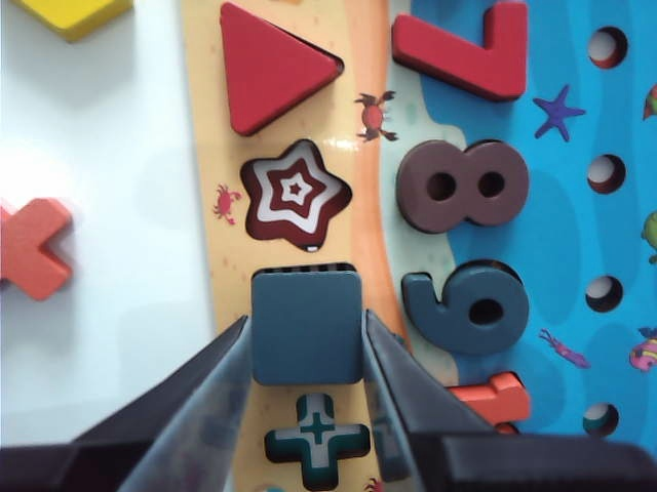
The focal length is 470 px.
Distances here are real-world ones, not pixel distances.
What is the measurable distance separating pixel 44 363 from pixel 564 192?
16.8 cm

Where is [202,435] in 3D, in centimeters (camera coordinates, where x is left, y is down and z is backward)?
(2.8, 4.0, -9.9)

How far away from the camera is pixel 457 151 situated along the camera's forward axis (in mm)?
137

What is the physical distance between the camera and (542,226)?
148 mm

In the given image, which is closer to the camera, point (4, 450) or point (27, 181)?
point (4, 450)

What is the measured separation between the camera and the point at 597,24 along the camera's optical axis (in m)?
0.140

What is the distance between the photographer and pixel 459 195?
13.9cm

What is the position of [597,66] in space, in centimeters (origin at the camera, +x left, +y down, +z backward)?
(-8.1, -5.5, -14.4)

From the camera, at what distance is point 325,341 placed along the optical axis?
13.1 centimetres

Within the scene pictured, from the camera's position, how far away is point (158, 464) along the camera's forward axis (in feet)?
0.268

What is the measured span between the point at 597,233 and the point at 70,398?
0.567ft

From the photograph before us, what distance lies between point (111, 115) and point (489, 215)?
116mm

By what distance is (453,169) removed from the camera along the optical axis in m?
0.138

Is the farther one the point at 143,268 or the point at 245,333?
the point at 143,268

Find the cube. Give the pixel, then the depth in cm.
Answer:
(306, 327), 13.1 cm

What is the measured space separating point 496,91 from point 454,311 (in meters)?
0.066

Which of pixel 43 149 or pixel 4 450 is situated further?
pixel 43 149

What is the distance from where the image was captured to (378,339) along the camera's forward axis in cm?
11.6
